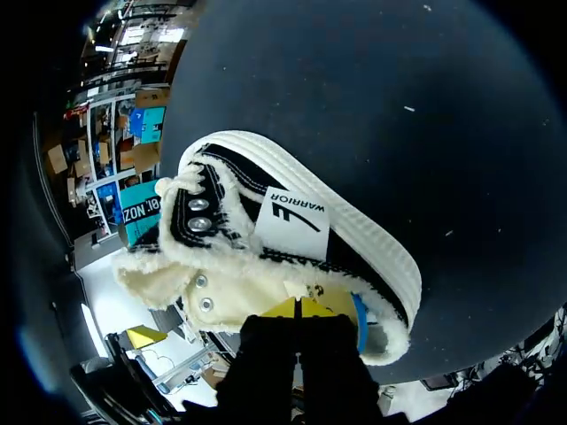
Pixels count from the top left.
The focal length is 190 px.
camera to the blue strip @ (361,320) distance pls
2.9 in
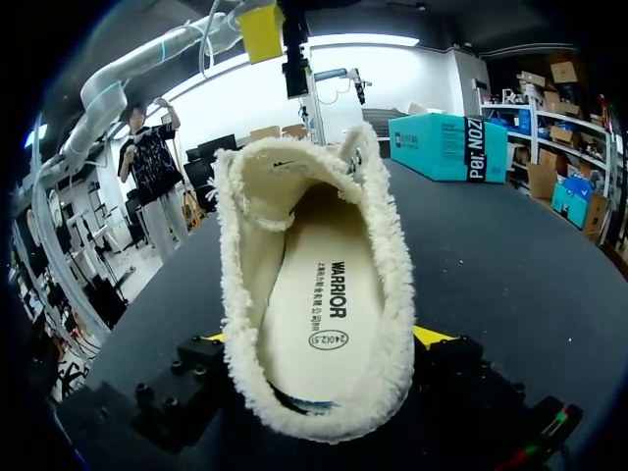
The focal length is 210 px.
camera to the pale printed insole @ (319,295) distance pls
4.2 in
